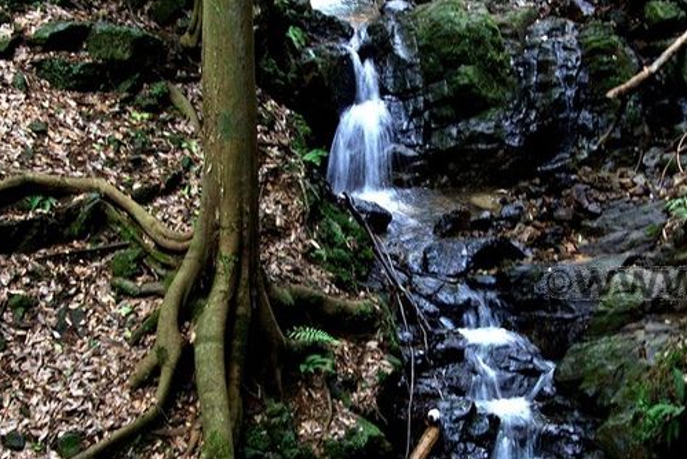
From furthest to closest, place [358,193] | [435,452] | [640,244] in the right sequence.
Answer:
[358,193]
[640,244]
[435,452]

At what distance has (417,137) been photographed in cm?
1281

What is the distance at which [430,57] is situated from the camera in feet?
43.0

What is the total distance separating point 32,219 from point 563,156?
7.25 m

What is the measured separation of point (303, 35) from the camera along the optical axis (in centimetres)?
1153

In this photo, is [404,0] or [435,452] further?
[404,0]

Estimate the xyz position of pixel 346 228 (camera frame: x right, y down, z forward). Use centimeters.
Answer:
(4, -1, 996)

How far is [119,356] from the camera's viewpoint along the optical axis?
7253 millimetres

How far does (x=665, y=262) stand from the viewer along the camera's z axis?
30.0ft

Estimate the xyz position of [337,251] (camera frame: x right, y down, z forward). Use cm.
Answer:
(-5, 23, 929)

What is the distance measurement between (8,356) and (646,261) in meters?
6.22

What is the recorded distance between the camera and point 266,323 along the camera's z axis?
738 centimetres

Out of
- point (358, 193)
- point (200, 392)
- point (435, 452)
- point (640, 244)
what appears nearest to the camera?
point (200, 392)

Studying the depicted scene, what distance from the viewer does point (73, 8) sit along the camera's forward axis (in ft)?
31.9

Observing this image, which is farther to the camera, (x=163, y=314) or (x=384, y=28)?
(x=384, y=28)

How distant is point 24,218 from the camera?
25.6ft

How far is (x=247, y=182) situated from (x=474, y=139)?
5.99m

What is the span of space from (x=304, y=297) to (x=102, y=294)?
1.71 meters

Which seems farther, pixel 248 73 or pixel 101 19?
pixel 101 19

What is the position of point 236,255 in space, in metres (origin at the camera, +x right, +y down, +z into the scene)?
(-0.84, 0.21, 7.23)

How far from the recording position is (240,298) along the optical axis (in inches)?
285

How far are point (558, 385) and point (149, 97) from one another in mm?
5029

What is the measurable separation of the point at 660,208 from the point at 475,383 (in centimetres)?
333
